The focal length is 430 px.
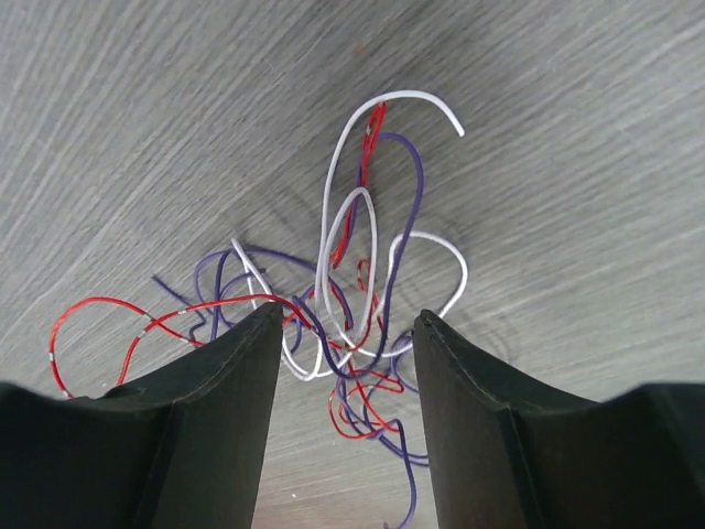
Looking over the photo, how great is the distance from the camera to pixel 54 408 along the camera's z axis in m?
0.041

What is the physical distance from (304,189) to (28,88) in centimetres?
11.8

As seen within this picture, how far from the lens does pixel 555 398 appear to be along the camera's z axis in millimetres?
73

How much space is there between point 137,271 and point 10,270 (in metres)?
0.092

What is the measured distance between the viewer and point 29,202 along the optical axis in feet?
0.678

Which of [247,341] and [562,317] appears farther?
[562,317]

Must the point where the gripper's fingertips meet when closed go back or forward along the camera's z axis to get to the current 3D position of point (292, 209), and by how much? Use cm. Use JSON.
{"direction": "forward", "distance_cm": 1.9}

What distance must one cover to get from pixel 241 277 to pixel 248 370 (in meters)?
0.101

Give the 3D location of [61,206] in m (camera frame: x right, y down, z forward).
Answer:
(-0.139, -0.027, 0.202)

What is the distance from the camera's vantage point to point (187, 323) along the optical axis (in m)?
0.227

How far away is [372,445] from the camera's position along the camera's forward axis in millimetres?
246

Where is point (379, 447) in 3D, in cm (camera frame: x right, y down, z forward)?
(1.4, 10.5, 24.6)

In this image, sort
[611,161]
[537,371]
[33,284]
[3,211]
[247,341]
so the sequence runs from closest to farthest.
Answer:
[247,341], [611,161], [537,371], [3,211], [33,284]

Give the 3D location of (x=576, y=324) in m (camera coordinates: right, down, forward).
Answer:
(0.085, 0.023, 0.165)

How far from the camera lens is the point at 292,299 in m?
0.196

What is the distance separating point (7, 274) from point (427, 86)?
25.7 cm

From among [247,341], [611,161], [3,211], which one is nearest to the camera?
[247,341]

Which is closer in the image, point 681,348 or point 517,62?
point 517,62

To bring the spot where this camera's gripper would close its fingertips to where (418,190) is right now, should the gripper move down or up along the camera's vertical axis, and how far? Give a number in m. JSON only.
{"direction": "up", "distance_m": 0.043}

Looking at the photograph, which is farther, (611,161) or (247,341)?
(611,161)

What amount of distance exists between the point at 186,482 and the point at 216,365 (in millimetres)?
28

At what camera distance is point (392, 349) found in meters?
0.198

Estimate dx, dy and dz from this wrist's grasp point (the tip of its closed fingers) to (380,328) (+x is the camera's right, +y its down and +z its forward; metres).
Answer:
(0.015, 0.011, 0.043)

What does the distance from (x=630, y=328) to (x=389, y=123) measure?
11.7cm

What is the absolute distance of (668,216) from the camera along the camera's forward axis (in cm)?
13.3

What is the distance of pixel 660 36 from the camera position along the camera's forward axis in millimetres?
109

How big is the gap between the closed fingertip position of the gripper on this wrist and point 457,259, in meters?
0.048
